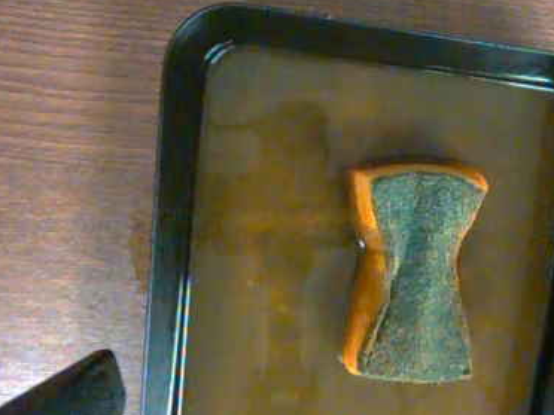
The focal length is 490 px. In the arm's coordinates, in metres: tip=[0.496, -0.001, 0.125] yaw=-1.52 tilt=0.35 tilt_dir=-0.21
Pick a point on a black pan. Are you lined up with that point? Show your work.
Black pan: at (182, 232)
Where the gripper would land: (317, 242)
Error right in the image ≈ -0.060 m
Error up in the image ≈ 0.005 m
Image right, in the arm's axes = (cos(yaw), sin(yaw)) = (cos(-1.52), sin(-1.52)) = (0.051, -0.999)
Image up, in the arm's axes = (-sin(yaw), cos(yaw)) = (0.999, 0.051)
Move = error right × image right + error up × image up = -0.060 × (0.051, -0.999) + 0.005 × (0.999, 0.051) = (0.002, 0.060) m
Target = tip + move = (0.496, -0.001) + (0.002, 0.060) = (0.498, 0.059) m
Distance to move = √(0.002² + 0.060²) = 0.060 m
Lined up (within 0.02 m)? 0.060 ≥ 0.02, so no
